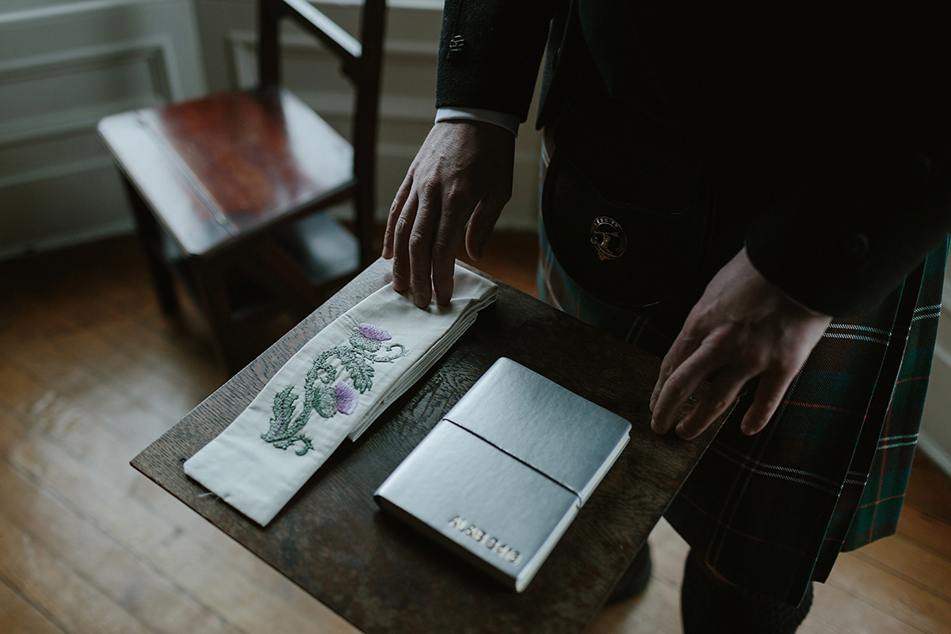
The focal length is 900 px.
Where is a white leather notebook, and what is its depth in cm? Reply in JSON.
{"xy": [505, 471], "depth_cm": 73.2}
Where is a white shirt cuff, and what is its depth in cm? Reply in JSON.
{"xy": [479, 116], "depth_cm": 87.9}
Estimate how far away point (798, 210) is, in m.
0.72
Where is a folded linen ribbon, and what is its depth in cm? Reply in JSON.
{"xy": [333, 395], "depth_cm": 80.3}
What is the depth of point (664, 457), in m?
0.78
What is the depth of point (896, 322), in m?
0.88
